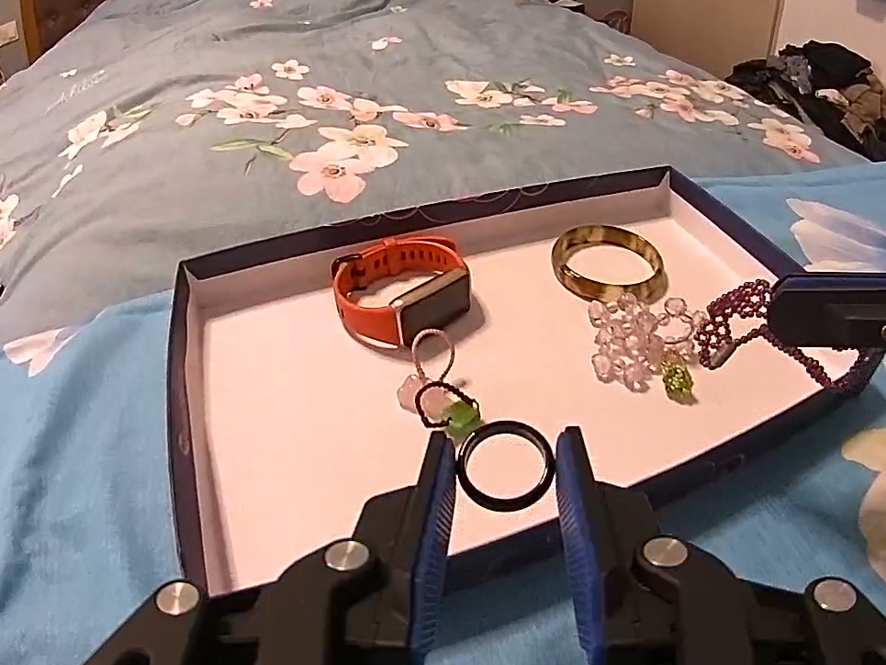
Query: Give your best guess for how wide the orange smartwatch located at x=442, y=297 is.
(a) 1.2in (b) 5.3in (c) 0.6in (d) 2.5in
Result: d
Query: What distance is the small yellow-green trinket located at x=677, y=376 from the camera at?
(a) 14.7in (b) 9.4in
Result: b
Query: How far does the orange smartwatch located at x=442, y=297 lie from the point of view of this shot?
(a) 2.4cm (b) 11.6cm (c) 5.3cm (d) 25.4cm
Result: d
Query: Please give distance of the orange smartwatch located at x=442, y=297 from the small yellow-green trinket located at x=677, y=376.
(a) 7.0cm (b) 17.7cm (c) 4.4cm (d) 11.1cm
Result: d
